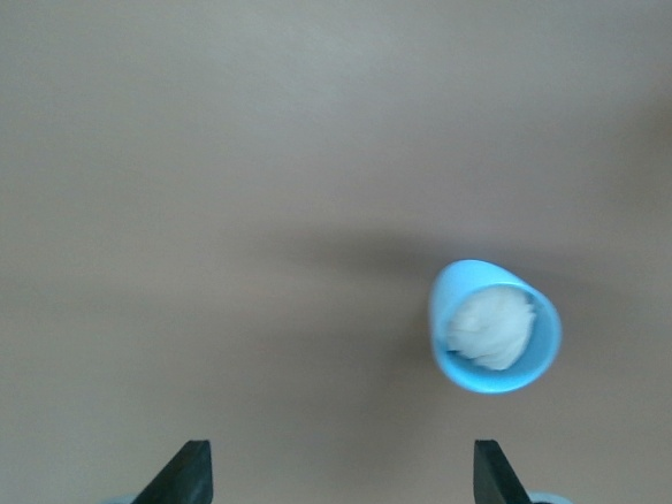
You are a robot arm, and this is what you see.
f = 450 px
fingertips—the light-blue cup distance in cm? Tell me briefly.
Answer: Distance is 19 cm.
